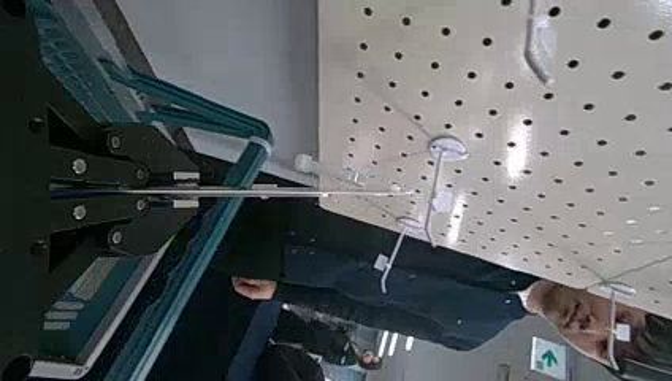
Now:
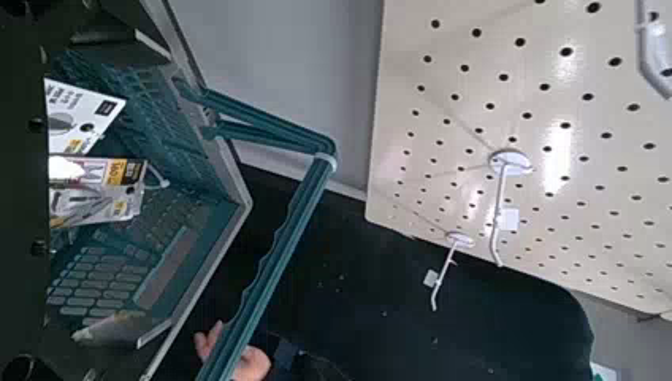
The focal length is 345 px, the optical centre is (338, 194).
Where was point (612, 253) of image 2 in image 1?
[543, 234]
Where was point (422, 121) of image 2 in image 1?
[364, 108]
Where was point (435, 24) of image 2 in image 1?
[367, 12]
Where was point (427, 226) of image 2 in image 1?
[378, 212]
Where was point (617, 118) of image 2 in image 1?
[535, 106]
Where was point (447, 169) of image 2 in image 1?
[392, 155]
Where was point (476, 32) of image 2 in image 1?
[405, 21]
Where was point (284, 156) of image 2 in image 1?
[238, 144]
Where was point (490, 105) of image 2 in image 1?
[425, 93]
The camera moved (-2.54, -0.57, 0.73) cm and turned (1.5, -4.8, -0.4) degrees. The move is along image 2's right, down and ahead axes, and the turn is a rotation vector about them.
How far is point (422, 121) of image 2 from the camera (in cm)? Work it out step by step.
Match in image 1: (364, 108)
Lens distortion: small
Corrected for the turn = (364, 108) rotated by (-1.5, 4.8, 0.4) degrees = (394, 117)
Disparity in x = 394 - 422 = -28 px
Pixels from centre = 394 - 338 = 56 px
Depth = (focal length * move right - pixels from centre * move ahead) / disparity = (345 * (-2.54) - 56 * 0.73) / (-28) = (-876.3 - 40.88) / (-28) = -917.18 / (-28) = 32.8 cm
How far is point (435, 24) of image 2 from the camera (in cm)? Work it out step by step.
Match in image 1: (367, 12)
Lens distortion: small
Corrected for the turn = (367, 12) rotated by (-1.5, 4.8, 0.4) degrees = (397, 22)
Disparity in x = 397 - 435 = -38 px
Pixels from centre = 397 - 338 = 59 px
Depth = (focal length * move right - pixels from centre * move ahead) / disparity = (345 * (-2.54) - 59 * 0.73) / (-38) = (-876.3 - 43.07) / (-38) = -919.37 / (-38) = 24.2 cm
